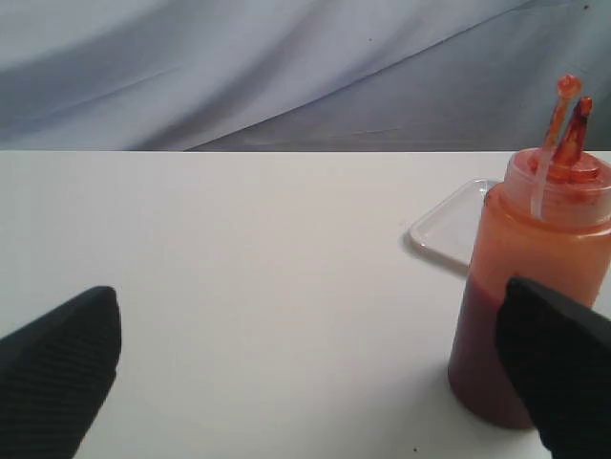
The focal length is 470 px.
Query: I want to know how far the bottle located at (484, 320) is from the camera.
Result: 29.0 cm
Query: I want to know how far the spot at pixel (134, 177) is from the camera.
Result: 63.0 cm
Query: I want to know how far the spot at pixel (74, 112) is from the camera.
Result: 106.4 cm
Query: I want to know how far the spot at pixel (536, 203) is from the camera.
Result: 22.5 cm
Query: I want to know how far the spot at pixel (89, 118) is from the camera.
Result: 108.0 cm
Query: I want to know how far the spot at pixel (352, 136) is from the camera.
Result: 129.0 cm
